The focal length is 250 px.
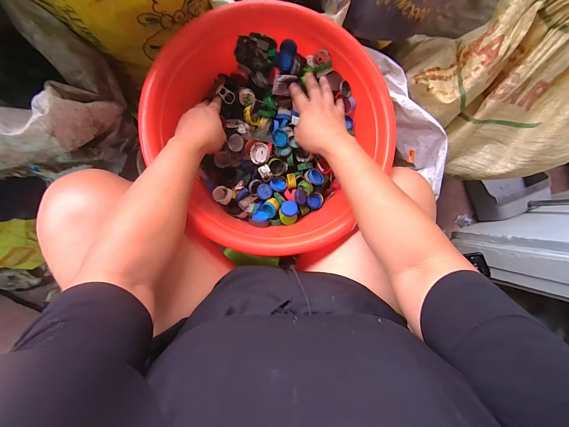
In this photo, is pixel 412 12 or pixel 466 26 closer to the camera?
pixel 412 12

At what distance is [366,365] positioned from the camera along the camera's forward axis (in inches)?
7.75

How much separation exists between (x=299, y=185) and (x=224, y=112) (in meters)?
0.195

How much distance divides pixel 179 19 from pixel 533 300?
1.354 m

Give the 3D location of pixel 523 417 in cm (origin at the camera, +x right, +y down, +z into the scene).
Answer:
(14.7, 12.5, 15.6)

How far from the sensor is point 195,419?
15.4 centimetres

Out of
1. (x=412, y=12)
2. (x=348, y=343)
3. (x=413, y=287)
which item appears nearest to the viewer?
(x=348, y=343)

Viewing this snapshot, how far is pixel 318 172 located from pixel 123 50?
1.318ft

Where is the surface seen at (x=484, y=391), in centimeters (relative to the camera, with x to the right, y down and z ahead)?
(13.9, 12.3, 17.6)

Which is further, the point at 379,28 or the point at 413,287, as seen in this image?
the point at 379,28

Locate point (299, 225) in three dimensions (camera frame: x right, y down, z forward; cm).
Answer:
(2.9, 2.3, 49.1)

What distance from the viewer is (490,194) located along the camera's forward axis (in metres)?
0.855

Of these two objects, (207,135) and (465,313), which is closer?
(465,313)

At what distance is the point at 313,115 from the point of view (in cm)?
39.1

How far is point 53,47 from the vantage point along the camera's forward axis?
0.402m

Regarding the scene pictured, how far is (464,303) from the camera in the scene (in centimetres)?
22.4

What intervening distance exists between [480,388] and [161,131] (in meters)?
0.457

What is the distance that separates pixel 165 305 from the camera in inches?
12.86

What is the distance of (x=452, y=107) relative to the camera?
0.528 meters

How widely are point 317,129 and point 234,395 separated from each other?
33.7 centimetres

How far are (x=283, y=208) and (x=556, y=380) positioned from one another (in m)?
0.379

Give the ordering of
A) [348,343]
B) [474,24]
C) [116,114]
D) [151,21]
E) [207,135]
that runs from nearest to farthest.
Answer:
[348,343]
[207,135]
[151,21]
[116,114]
[474,24]

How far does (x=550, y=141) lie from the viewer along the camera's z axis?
1.649 ft
